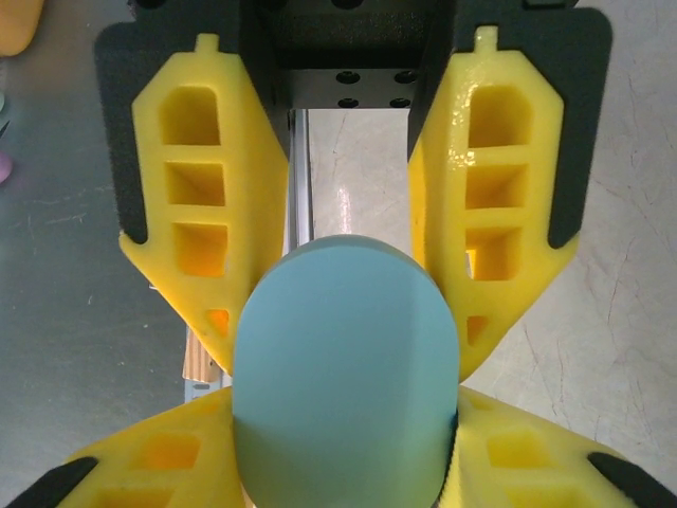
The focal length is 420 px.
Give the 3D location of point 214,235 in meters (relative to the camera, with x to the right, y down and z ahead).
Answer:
(-0.023, -0.004, 0.082)

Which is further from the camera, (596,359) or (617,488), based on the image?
(596,359)

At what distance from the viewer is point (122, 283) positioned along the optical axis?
0.434 m

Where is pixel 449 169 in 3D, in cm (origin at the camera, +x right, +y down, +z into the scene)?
(2.0, -1.5, 7.1)

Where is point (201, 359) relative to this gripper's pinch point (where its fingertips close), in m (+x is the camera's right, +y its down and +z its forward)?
(-0.118, 0.057, 0.274)

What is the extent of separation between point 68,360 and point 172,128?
0.471 metres

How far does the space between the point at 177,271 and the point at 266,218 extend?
2.2cm

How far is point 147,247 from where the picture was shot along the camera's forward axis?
7.7 cm

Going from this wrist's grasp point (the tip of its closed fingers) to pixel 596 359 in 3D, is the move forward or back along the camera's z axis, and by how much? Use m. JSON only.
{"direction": "forward", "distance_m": 0.175}

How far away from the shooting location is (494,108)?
0.072 meters

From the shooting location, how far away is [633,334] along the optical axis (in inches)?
10.34

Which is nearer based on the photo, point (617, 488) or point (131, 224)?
point (617, 488)

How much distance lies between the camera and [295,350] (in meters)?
0.071

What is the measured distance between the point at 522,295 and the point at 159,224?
68 mm

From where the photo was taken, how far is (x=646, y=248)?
0.268 metres

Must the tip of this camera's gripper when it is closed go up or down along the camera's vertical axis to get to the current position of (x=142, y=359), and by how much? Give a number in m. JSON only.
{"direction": "down", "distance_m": 0.067}

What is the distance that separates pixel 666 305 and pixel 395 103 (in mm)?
246

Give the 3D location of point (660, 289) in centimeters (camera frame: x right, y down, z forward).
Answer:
(20.8, 2.2, 26.1)

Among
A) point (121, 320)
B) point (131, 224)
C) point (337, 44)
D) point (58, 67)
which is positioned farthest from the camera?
point (58, 67)

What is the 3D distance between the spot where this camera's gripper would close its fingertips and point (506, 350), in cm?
23.1

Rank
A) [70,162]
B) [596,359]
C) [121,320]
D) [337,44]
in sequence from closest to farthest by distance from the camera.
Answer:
[337,44] < [596,359] < [121,320] < [70,162]

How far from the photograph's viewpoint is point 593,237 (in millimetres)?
280

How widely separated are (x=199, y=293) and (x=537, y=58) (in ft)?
0.233

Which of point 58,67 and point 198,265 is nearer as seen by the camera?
point 198,265

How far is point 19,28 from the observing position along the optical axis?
0.555m

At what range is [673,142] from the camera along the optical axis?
0.273 m
